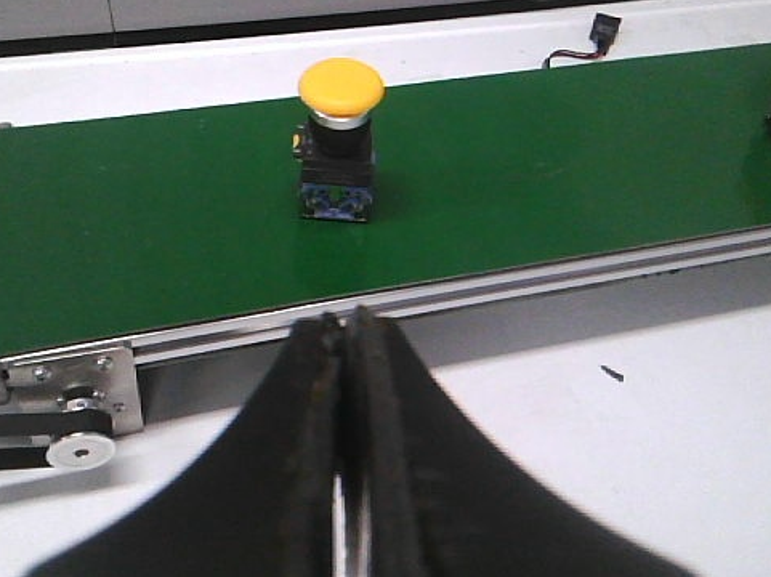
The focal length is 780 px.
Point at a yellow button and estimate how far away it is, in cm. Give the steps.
Location: (335, 87)
Edge pixels: (298, 88), (383, 88)
Apparent size = 383 - 298 = 85 px
Actual size ≈ 3.6 cm
Depth = focal length × actual size / apparent size = 780 × 3.6 / 85 = 33.0 cm
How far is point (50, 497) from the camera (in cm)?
35.0
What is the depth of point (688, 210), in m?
0.403
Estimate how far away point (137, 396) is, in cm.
35.5
